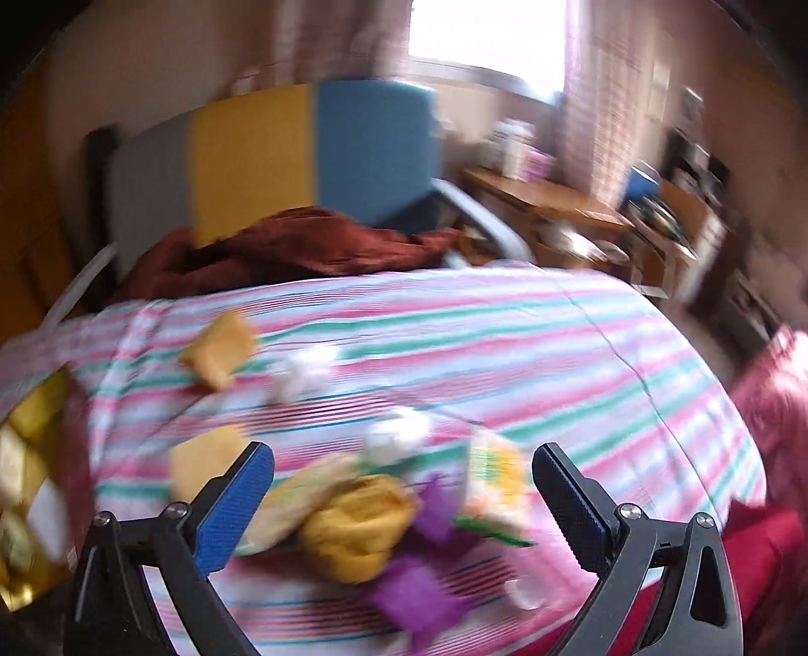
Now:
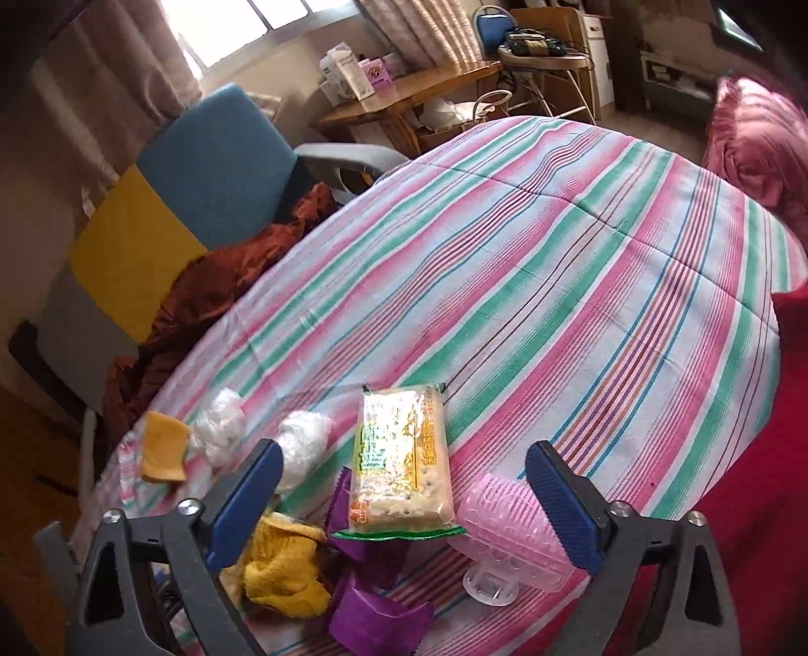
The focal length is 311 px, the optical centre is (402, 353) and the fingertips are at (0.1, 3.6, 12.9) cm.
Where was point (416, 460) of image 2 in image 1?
[514, 488]
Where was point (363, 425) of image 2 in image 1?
[479, 448]
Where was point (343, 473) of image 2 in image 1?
[435, 474]
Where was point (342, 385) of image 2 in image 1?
[445, 408]
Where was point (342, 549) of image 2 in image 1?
[426, 531]
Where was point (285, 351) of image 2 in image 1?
[399, 351]
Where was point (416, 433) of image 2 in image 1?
[515, 471]
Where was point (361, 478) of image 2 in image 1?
[481, 483]
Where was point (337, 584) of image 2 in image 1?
[389, 560]
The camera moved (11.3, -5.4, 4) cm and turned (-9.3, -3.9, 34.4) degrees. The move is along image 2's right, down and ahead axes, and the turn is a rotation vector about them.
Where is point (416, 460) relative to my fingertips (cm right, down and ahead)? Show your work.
Match in image 1: (514, 488)
Lens distortion: too large to triangulate
Depth ≈ 15.0 cm
Right of the camera ≈ 0.7 cm
Down from the camera ≈ 5.4 cm
Offset = (right, down, depth) − fingertips = (0.7, 5.4, 15.0) − (0.1, 3.6, 12.9) = (0.6, 1.8, 2.1) cm
Would the fingertips close on that exact spot? no
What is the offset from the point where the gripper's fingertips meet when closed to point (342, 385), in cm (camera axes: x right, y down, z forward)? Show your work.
Match in image 1: (445, 408)
Lens distortion: small
Corrected for the turn = (445, 408) rotated by (9.3, 3.9, -34.4) degrees = (474, 320)
Disparity in x = 474 − 342 = 132 px
Pixels from centre = 474 − 402 = 72 px
Depth = (focal length × move right − pixels from centre × move ahead) ÷ disparity = (311 × 11.3 − 72 × 4) ÷ 132 = (3514.3 − 288) ÷ 132 = 3226.3 ÷ 132 = 24.4 cm
Right of the camera = (x − centre x) × depth ÷ focal length = (342 − 402) × 24.4 ÷ 311 = -4.7 cm
Down from the camera = (y − centre y) × depth ÷ focal length = (385 − 353) × 24.4 ÷ 311 = 2.5 cm
Offset = (right, down, depth) − fingertips = (-4.7, 2.5, 24.4) − (0.1, 3.6, 12.9) = (-4.8, -1.1, 11.5) cm
Would the fingertips close on that exact spot? no
